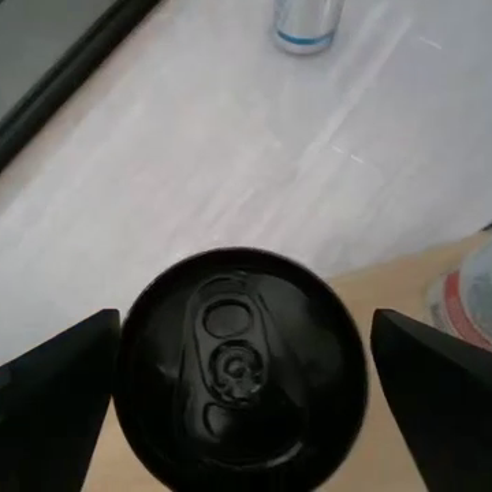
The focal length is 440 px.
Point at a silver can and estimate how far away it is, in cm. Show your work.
Position in the image: (294, 33)
Opposite edges: (275, 27), (336, 27)
Size in pixels = 336 - 275 = 61 px
Real size: about 4.6 cm
Depth = focal length * real size / size in pixels = 440 * 4.6 / 61 = 33.2 cm
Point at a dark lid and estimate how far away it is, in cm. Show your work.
Position in the image: (242, 388)
Opposite edges: (118, 369), (365, 369)
Size in pixels = 365 - 118 = 247 px
Real size: about 5.4 cm
Depth = focal length * real size / size in pixels = 440 * 5.4 / 247 = 9.6 cm
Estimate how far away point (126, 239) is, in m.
0.32
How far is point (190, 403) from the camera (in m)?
0.09
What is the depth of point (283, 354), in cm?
9.5
